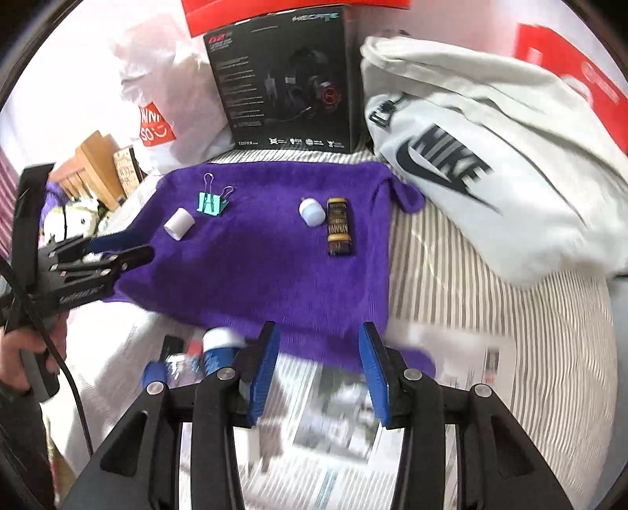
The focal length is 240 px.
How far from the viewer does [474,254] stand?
229 millimetres

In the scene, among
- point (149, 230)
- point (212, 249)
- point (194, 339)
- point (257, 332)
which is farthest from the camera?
point (149, 230)

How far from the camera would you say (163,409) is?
5.4 cm

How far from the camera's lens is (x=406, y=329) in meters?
0.193

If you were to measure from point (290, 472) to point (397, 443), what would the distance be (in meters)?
0.086

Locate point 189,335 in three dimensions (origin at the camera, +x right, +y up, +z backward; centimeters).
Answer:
(-12.9, -6.9, -20.9)

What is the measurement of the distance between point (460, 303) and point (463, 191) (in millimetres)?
110

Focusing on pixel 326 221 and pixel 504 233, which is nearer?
pixel 504 233

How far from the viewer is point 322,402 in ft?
0.553

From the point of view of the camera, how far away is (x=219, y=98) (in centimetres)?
31.2

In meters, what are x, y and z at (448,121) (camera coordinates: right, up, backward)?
(0.133, 0.149, -0.189)

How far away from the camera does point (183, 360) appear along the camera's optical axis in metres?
0.157

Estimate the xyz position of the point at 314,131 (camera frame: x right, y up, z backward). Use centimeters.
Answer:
(-0.7, 20.7, -32.7)

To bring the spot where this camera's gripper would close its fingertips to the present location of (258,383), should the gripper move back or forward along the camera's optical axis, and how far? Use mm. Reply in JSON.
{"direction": "back", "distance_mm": 55}

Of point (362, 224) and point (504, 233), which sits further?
point (362, 224)

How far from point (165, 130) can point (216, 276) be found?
0.270m

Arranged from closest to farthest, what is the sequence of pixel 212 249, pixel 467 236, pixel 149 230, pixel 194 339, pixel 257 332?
pixel 257 332 < pixel 194 339 < pixel 467 236 < pixel 212 249 < pixel 149 230

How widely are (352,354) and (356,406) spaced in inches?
1.97

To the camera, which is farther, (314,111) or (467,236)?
(314,111)

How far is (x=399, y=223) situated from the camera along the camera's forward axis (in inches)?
10.27

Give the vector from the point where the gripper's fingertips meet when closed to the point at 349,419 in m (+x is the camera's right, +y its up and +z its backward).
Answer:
(0.022, -0.082, -0.030)

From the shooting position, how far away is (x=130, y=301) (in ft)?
0.722

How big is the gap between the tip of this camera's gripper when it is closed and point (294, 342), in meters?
0.040

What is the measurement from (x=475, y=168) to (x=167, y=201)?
1.325 feet

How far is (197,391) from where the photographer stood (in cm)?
6.3

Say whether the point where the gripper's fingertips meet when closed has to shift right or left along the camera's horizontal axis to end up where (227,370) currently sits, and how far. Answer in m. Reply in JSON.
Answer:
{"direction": "left", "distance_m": 0.034}

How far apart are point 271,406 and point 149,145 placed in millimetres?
441
